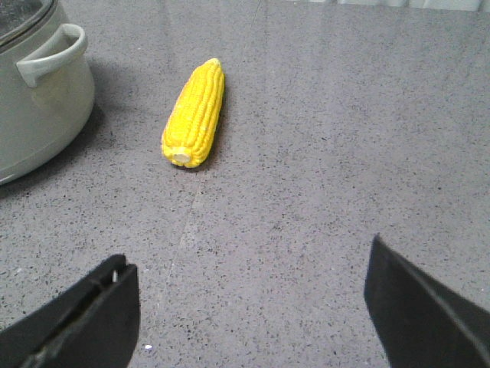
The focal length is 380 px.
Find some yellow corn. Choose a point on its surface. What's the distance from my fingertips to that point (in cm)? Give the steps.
Where the fingertips would meet: at (252, 278), depth ≈ 11.7 cm
Yellow corn: at (187, 136), depth ≈ 36.8 cm
Forward = object depth - fingertip depth = 36.8 - 11.7 = 25.1 cm
Right of the fingertips ≈ -5.6 cm
Down from the fingertips ≈ -7.0 cm
Distance = sqrt(forward^2 + right^2 + down^2) = sqrt(25.1^2 + (-5.6)^2 + (-7.0)^2) = 26.7 cm
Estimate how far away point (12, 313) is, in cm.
29.4
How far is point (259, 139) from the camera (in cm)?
42.9
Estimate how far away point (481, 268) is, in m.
0.32
